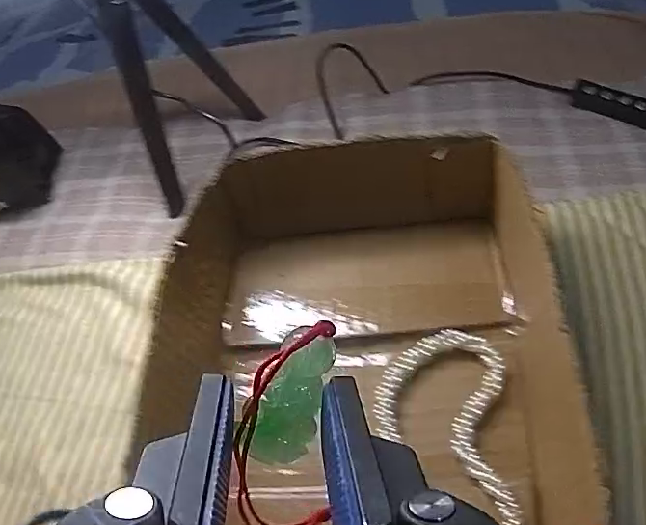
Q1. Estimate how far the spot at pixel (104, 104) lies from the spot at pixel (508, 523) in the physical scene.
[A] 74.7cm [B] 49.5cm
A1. B

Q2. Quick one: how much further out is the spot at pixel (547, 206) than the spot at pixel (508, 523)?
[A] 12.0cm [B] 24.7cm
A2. A

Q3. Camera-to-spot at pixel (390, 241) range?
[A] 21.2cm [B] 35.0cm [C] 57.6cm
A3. B

